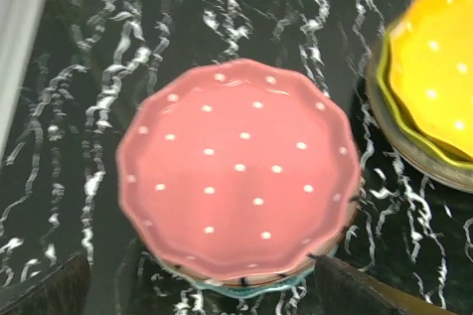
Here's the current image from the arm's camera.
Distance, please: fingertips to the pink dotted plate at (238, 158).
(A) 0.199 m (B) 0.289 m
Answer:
A
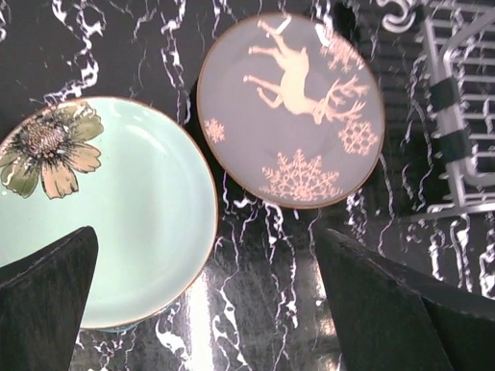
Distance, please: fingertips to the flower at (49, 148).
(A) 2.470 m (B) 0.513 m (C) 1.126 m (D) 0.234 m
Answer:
D
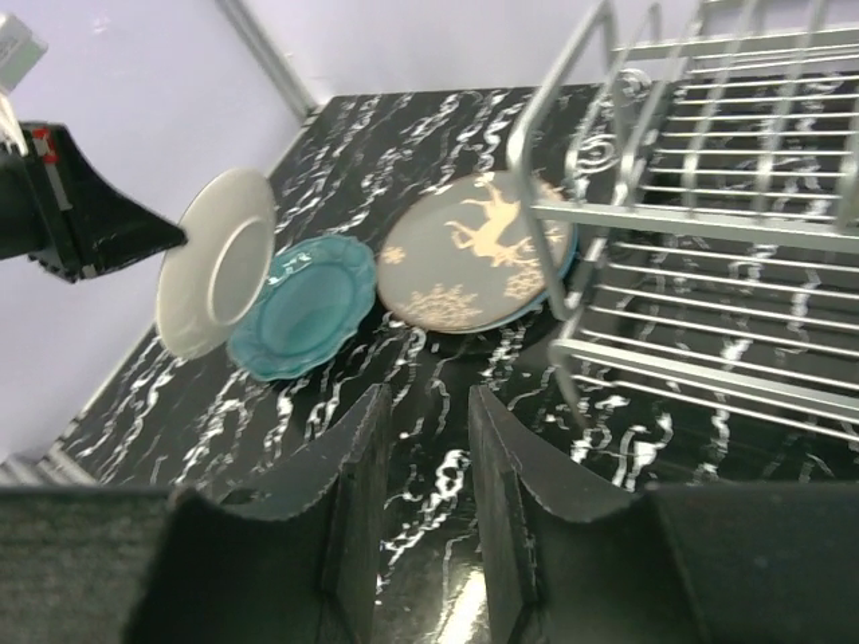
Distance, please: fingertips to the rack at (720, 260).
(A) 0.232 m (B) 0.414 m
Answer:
B
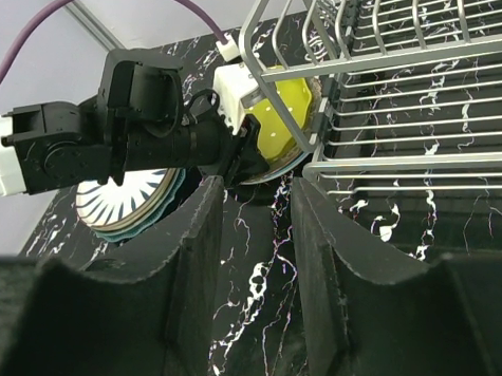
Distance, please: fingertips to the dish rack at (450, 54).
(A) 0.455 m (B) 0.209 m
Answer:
B
